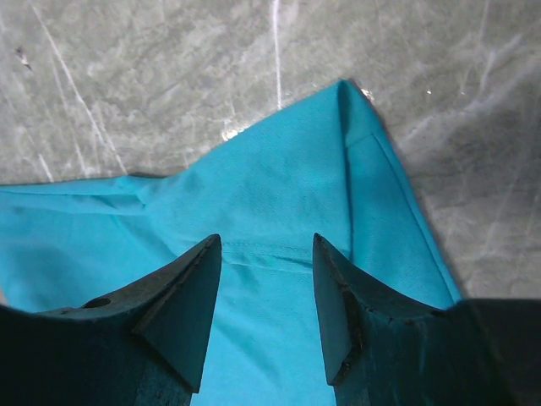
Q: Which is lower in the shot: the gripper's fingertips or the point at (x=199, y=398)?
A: The point at (x=199, y=398).
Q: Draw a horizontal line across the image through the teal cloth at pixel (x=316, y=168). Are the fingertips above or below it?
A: Below.
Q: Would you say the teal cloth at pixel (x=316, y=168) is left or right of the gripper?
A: Right.
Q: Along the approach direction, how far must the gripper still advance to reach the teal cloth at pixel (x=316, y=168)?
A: Approx. 4.6 cm.
